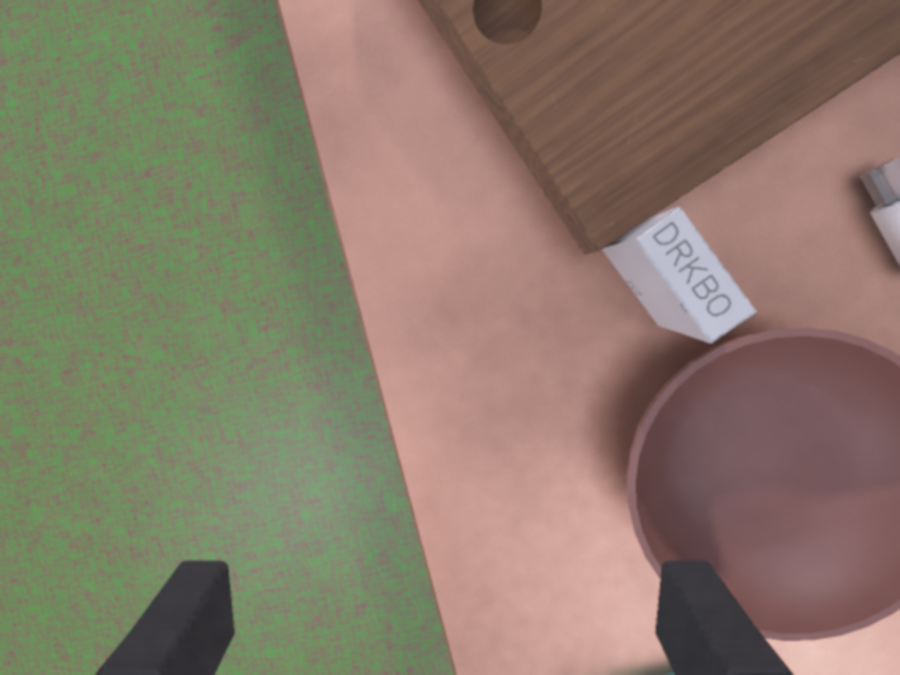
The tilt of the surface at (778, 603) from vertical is 27 degrees.
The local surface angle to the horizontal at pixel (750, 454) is 0 degrees.
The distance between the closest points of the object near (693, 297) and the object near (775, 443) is 0.4 inches.
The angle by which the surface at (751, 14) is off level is 0 degrees.
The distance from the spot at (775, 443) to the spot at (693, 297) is 4.2 inches.
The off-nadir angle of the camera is 9 degrees.
